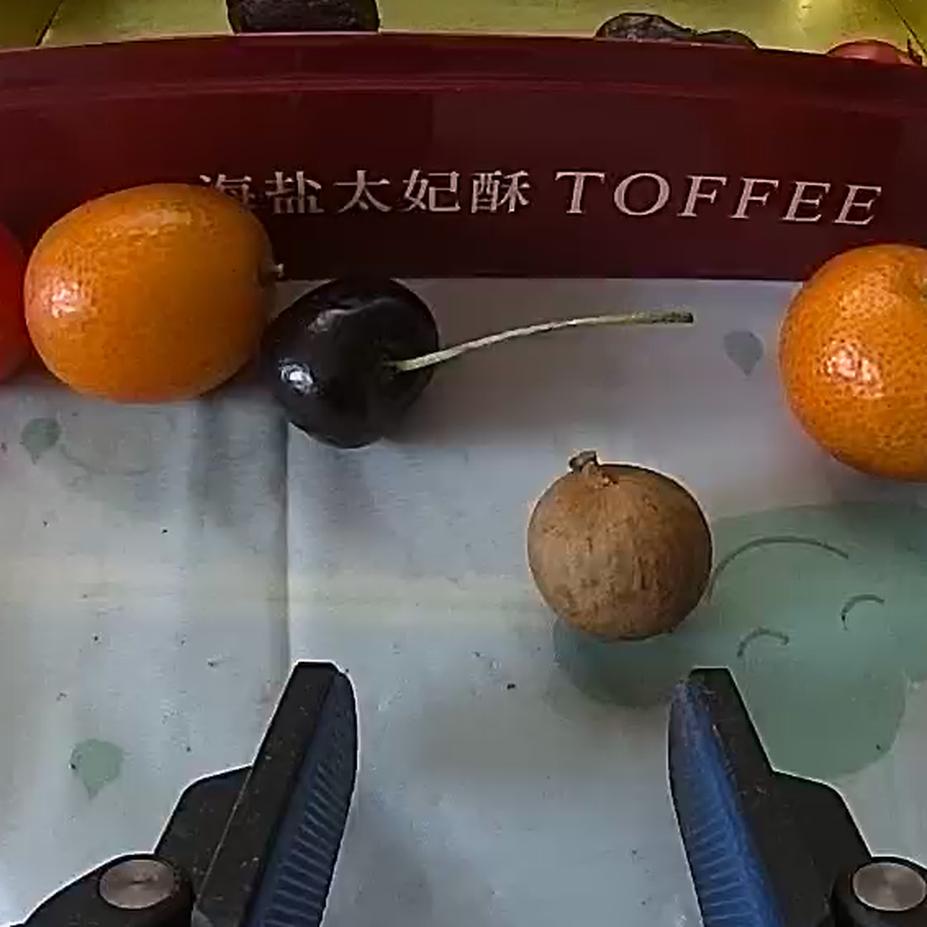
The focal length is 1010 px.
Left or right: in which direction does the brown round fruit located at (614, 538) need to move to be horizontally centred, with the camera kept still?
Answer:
Left
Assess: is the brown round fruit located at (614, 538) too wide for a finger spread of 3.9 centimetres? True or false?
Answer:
False
